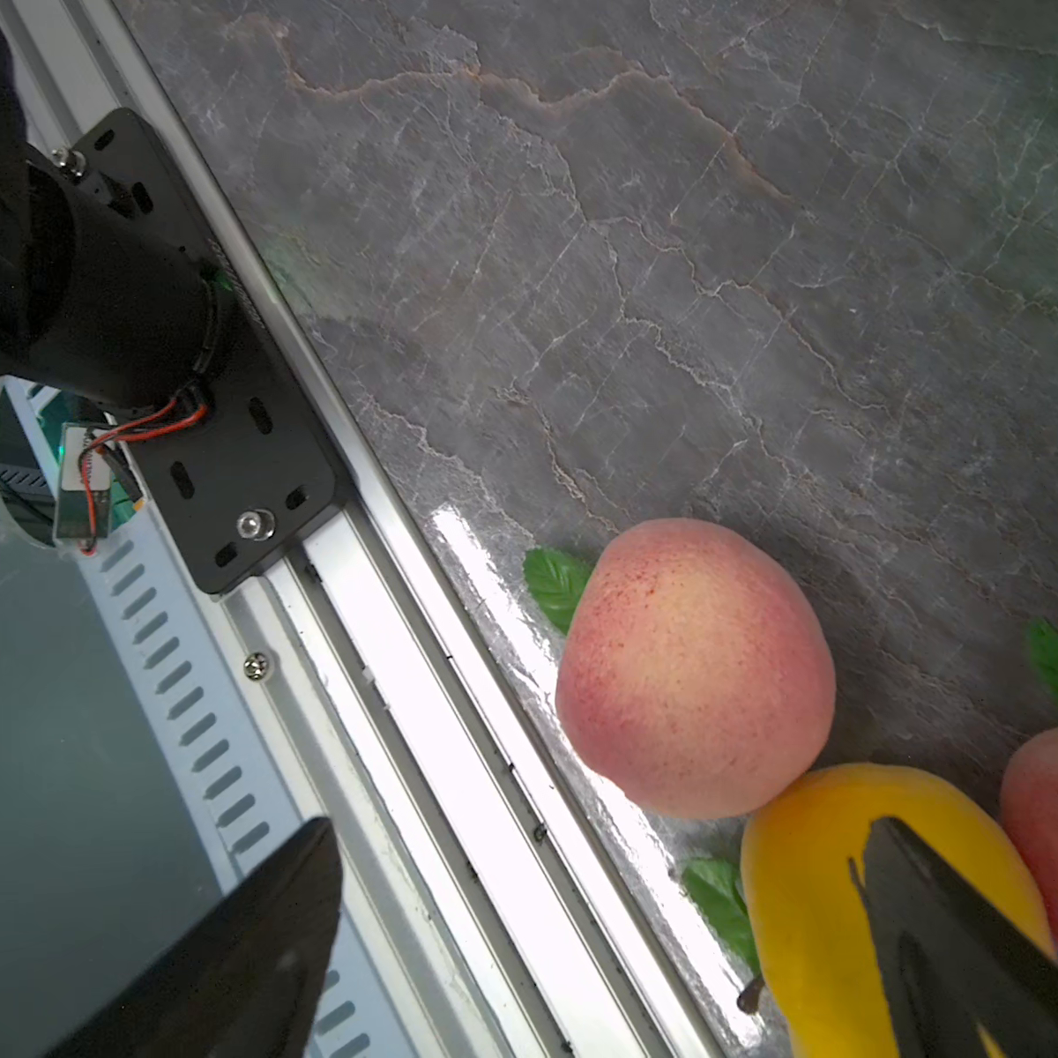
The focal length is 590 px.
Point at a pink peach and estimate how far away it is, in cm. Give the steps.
Location: (695, 667)
Edge pixels: (581, 598), (817, 756)
Size in the image = √((817 − 581)² + (756 − 598)²) = 284 px
True size ≈ 6.9 cm
Distance = focal length × true size / size in the image = 590 × 6.9 / 284 = 14.3 cm
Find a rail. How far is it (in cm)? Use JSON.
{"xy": [414, 733], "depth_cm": 22.1}
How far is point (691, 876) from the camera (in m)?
0.198
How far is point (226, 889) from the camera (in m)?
0.225
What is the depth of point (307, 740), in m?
0.226
